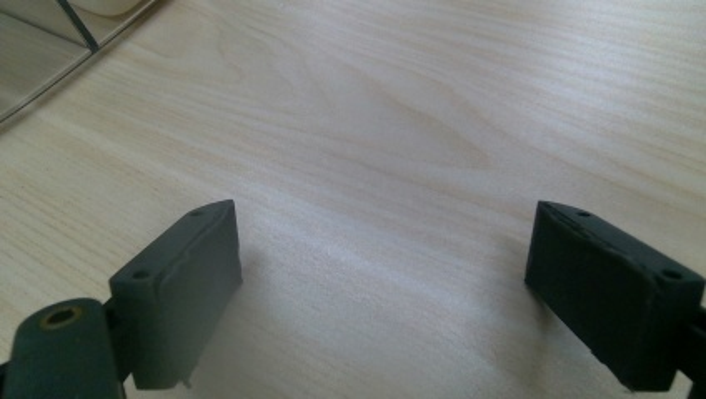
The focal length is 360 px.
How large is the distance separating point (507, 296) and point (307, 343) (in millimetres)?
61

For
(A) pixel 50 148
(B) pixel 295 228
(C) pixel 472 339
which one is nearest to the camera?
(C) pixel 472 339

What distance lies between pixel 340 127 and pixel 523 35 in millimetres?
111

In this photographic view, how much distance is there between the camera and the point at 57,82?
0.192m

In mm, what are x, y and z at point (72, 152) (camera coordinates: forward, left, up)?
(171, 133, 23)

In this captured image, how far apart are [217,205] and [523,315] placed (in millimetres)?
92

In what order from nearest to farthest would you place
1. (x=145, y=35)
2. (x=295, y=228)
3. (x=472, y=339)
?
(x=472, y=339) → (x=295, y=228) → (x=145, y=35)

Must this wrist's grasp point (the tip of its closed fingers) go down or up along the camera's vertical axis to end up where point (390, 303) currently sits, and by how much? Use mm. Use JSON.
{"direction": "down", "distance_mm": 29}

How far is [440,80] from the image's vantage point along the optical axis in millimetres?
177

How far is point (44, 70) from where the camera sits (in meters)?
0.195

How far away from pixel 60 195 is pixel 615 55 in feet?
0.890

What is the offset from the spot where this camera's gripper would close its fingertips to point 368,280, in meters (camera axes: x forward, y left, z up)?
(0.021, 0.003, -0.021)

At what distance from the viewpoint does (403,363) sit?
119mm

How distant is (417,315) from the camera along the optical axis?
0.415 feet

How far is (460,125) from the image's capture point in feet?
0.539

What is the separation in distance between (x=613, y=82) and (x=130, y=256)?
22.5 cm

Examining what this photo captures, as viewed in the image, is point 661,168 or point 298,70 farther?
point 298,70

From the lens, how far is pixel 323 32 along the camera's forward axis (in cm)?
19.8

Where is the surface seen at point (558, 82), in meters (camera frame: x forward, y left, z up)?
(0.173, -0.100, 0.057)

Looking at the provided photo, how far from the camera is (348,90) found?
0.177 meters

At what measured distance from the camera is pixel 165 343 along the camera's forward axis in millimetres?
68

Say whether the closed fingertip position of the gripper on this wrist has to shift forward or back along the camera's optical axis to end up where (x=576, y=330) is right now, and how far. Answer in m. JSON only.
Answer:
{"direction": "back", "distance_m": 0.028}

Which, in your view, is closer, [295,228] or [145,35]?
[295,228]

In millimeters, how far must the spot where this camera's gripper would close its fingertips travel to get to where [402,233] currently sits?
31

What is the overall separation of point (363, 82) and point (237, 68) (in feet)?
0.222

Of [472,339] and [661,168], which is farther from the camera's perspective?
[661,168]

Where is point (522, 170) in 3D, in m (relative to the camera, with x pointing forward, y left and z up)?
(0.152, -0.072, 0.013)
